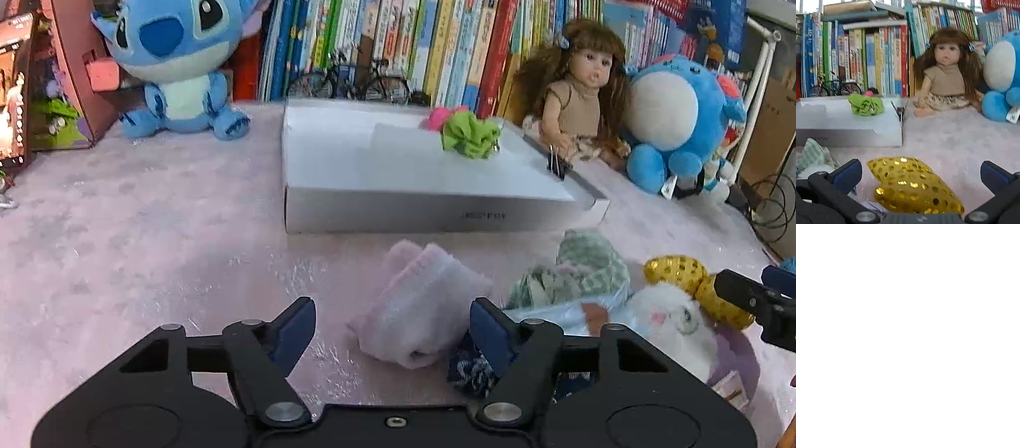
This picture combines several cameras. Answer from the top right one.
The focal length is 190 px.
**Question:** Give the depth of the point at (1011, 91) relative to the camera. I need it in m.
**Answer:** 0.374 meters

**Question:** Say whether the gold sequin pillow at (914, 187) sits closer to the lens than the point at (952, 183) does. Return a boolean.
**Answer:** true

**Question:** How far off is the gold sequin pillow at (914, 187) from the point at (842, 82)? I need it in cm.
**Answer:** 50.6 centimeters

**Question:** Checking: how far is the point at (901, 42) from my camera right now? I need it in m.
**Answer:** 0.578 meters

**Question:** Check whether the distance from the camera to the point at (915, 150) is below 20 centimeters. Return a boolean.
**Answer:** false

